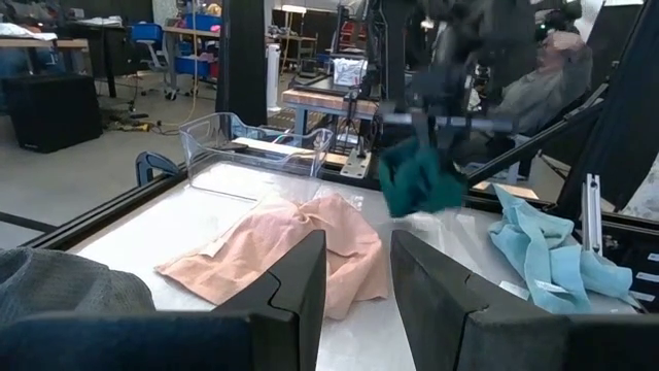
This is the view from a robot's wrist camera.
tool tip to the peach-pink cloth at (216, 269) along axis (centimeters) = 25.3
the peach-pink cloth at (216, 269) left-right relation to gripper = left
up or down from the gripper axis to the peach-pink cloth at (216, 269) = down
